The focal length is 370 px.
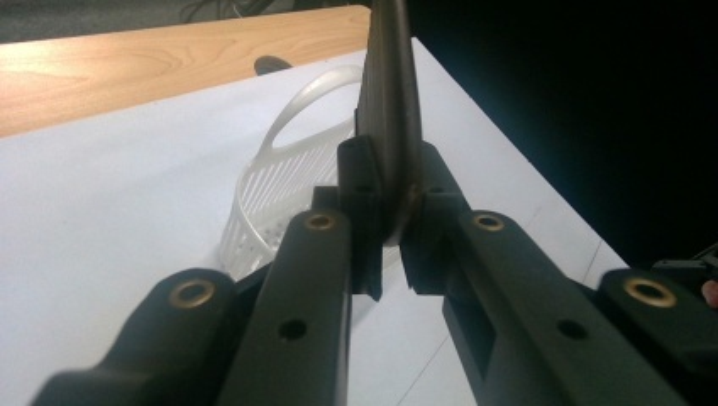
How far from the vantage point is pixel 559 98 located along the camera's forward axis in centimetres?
61.3

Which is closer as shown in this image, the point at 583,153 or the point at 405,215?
the point at 405,215

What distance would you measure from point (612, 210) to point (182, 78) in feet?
2.291

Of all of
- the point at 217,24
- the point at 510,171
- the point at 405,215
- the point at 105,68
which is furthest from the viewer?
the point at 510,171

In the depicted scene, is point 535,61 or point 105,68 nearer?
point 105,68

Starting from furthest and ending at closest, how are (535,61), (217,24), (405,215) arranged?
(535,61)
(217,24)
(405,215)

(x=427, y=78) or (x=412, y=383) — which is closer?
(x=412, y=383)

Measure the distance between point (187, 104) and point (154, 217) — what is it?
0.110 metres

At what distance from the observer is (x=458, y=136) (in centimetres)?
47.2

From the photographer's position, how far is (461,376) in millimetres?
297

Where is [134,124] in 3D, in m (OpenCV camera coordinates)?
(-0.170, -0.060, 0.279)

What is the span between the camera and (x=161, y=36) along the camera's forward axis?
36.0 centimetres

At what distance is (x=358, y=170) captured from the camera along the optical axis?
0.098 m

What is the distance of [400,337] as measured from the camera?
29.0 cm

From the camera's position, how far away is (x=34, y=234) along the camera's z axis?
0.707ft

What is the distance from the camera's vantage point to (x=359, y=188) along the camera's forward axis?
0.294 feet

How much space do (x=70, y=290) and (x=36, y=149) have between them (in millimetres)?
101

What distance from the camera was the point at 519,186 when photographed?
476mm

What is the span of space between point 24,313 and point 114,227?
0.063 metres

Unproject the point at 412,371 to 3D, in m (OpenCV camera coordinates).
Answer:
(0.042, 0.130, 0.280)

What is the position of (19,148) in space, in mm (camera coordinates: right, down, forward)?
(-218, -35, 235)

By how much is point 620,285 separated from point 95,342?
0.246 metres

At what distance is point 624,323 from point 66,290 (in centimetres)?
26.0
